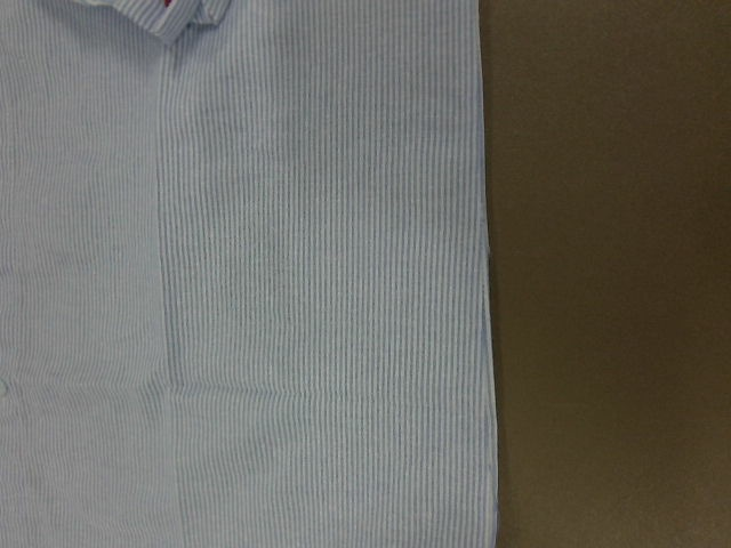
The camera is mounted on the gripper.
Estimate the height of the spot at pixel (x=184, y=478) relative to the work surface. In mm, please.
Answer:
approx. 0 mm
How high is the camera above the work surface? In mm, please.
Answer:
approx. 226 mm
